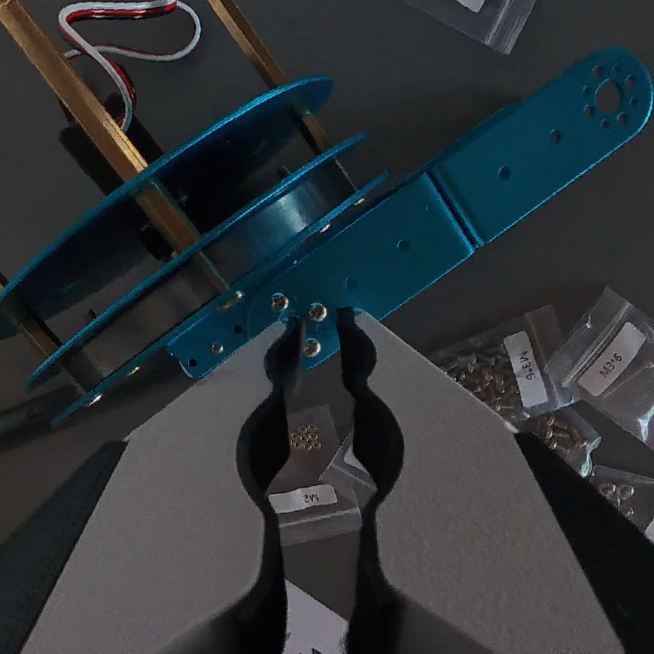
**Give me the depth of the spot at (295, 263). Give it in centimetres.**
Depth: 15.9 centimetres.

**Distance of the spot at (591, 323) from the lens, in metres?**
It's 0.233 metres away.

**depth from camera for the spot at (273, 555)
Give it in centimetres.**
The spot at (273, 555) sits about 7.5 centimetres away.

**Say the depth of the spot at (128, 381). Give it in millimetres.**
252 millimetres, roughly.

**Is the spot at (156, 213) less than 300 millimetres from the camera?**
yes

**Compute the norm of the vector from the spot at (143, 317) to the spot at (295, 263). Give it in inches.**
About 1.6 inches, straight-line.

